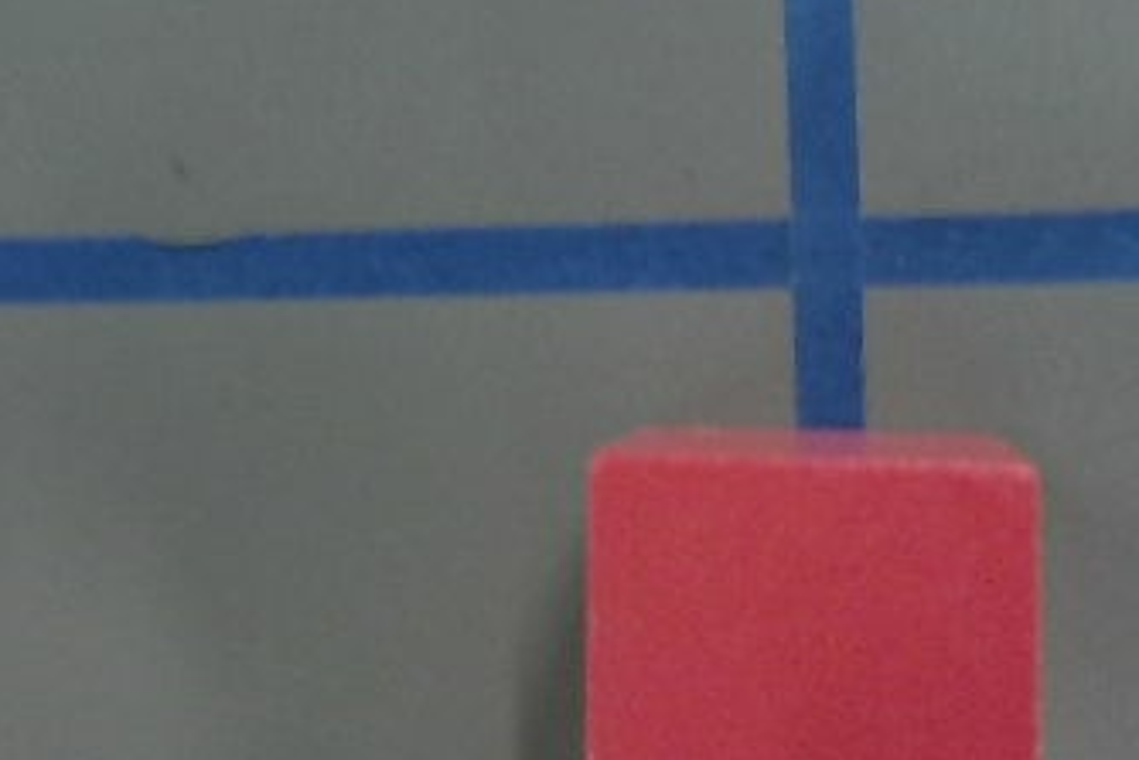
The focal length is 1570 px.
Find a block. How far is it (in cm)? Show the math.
Position in the image: (809, 598)
Endpoints: (588, 669), (1038, 669)
Apparent span = 1038 − 588 = 450 px
Physical span ≈ 5.1 cm
Depth = focal length × physical span ÷ apparent span = 1570 × 5.1 ÷ 450 = 17.8 cm
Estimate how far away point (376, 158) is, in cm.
23.7
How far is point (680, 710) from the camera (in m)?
0.18
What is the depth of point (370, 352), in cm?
23.6
